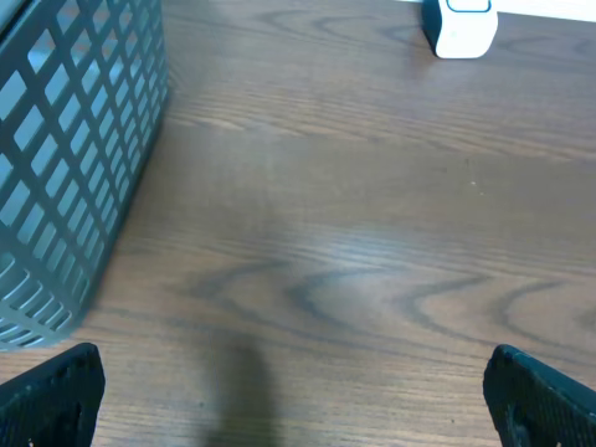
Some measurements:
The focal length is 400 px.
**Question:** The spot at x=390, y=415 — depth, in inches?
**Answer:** 14.1 inches

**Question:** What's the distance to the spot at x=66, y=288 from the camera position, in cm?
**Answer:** 30.2 centimetres

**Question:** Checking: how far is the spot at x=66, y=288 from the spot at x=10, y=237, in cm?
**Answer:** 9.5 centimetres

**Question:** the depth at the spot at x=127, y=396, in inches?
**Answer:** 13.5 inches

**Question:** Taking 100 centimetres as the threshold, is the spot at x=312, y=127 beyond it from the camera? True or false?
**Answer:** False

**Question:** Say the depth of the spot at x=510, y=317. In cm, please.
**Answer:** 42.0 centimetres

